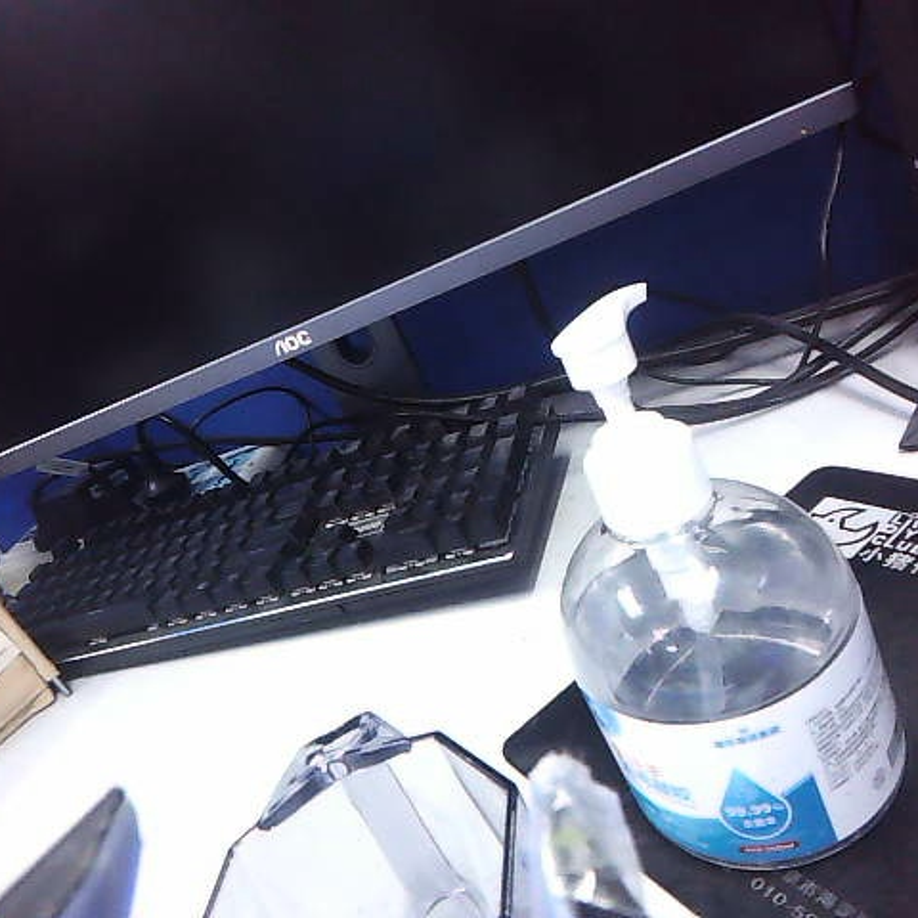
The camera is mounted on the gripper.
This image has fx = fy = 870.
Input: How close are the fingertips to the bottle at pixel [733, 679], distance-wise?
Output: ~16.3 centimeters
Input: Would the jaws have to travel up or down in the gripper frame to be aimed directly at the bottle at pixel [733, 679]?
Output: down
